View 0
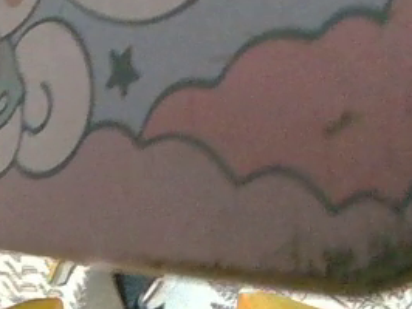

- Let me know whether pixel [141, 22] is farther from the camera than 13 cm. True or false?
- false
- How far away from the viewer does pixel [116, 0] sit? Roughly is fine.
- about 7 cm
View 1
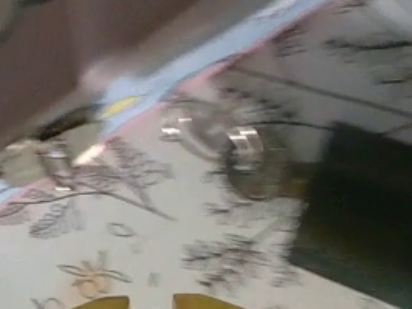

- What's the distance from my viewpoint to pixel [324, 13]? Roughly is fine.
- about 13 cm
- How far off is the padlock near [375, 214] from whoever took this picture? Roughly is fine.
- about 12 cm
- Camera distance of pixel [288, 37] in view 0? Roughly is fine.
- about 5 cm
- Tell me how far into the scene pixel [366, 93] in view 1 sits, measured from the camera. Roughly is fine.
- about 13 cm
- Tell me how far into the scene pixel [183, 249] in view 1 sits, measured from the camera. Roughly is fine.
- about 15 cm
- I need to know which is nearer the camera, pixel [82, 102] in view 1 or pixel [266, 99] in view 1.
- pixel [82, 102] in view 1
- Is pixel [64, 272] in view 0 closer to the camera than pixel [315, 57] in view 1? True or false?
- false
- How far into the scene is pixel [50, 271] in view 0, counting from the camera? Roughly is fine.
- about 21 cm
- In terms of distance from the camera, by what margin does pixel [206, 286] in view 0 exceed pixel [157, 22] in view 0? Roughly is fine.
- about 10 cm
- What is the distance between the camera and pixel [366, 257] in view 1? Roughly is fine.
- about 13 cm
